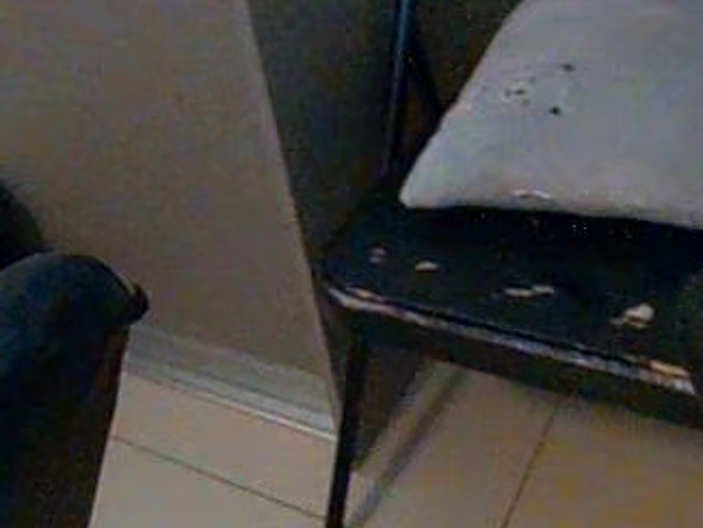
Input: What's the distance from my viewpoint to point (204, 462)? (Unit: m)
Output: The range from the camera to point (204, 462) is 1.033 m.
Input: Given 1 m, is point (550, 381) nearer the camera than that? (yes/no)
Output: Yes.
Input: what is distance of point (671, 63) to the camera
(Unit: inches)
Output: From the lens, point (671, 63) is about 25.7 in away.
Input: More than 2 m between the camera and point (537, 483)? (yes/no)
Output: No.
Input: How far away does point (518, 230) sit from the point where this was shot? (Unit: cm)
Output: Along the camera's viewing axis, point (518, 230) is 69.3 cm out.
